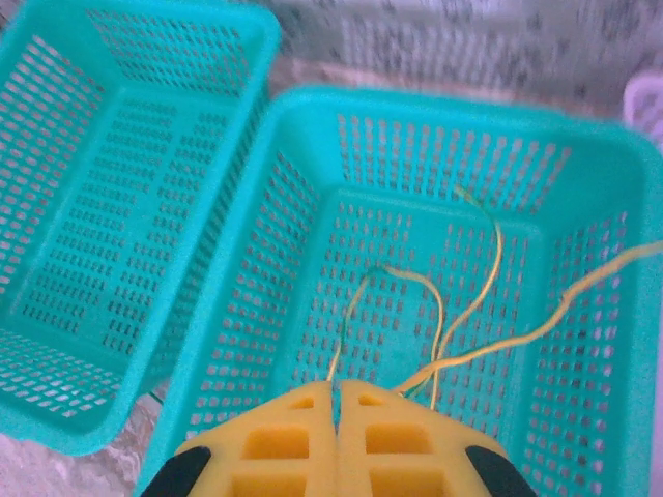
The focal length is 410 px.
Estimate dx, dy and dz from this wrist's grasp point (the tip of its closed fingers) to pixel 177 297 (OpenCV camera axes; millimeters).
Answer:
(-105, -3, 177)

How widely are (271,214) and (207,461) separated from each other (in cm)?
25.5

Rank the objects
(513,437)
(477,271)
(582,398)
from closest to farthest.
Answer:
(582,398)
(513,437)
(477,271)

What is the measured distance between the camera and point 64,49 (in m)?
0.40

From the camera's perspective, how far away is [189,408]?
251 mm

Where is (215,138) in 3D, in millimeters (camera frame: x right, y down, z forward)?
(-121, -114, 416)

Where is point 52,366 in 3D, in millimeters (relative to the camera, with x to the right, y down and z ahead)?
(-234, 98, 334)

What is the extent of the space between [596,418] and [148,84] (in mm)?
496

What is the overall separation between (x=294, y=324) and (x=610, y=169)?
0.26m

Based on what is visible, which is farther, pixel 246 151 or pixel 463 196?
pixel 463 196

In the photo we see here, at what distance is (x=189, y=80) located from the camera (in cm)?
41.5

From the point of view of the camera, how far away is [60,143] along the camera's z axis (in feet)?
1.36

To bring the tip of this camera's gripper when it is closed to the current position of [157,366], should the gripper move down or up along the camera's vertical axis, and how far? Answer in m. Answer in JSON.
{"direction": "down", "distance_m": 0.044}

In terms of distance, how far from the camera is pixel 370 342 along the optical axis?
1.109 ft

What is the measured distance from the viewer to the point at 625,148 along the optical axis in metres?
0.25

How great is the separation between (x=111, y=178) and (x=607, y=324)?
457 mm

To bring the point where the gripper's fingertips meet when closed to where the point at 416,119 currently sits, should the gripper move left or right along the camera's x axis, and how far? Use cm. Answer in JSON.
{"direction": "right", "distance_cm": 5.8}

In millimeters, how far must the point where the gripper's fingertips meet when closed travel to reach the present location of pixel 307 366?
253

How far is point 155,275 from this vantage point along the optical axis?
384 millimetres

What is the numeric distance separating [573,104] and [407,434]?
0.40 metres

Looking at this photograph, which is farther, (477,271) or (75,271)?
(75,271)

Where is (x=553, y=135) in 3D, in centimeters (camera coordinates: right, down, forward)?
(14.3, -7.4, 26.0)

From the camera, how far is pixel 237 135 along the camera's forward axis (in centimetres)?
29.1

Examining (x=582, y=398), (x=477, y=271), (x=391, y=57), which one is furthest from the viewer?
(x=391, y=57)

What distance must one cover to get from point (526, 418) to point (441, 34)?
31.7 cm

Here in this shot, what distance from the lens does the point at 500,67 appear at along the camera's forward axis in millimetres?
359

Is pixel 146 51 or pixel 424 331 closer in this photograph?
pixel 424 331
